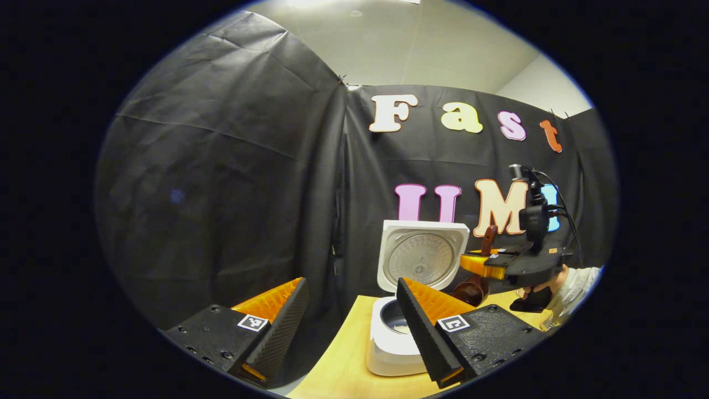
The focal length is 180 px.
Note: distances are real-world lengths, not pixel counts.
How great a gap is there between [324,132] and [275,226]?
0.547m

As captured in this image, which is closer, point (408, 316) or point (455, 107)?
point (408, 316)

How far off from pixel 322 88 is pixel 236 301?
102.2 centimetres

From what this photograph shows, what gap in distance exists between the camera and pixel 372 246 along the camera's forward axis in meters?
0.804

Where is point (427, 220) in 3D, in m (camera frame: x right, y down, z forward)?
(0.338, 0.101, 0.754)

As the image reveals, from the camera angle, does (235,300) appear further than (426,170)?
No

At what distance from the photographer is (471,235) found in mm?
664

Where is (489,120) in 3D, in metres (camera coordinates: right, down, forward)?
(0.743, -0.495, 0.652)

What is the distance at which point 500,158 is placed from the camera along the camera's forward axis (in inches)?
24.67

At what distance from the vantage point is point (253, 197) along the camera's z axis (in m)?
0.422

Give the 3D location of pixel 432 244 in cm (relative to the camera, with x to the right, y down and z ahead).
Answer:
(20.6, 12.8, 41.8)

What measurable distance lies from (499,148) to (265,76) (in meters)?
1.060

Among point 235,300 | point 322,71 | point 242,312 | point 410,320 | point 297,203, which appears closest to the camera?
point 242,312

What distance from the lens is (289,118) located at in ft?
1.756

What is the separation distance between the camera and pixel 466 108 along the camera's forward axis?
71.0cm

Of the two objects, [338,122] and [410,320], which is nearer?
[410,320]

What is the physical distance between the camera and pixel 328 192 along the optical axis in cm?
76.9

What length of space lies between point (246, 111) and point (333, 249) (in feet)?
2.481

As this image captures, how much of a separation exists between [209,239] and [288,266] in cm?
31.1

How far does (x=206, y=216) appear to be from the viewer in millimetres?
293

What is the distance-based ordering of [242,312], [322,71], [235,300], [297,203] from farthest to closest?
[322,71], [297,203], [235,300], [242,312]

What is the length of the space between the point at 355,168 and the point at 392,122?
0.377 metres

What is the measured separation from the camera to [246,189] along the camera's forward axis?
0.399 meters
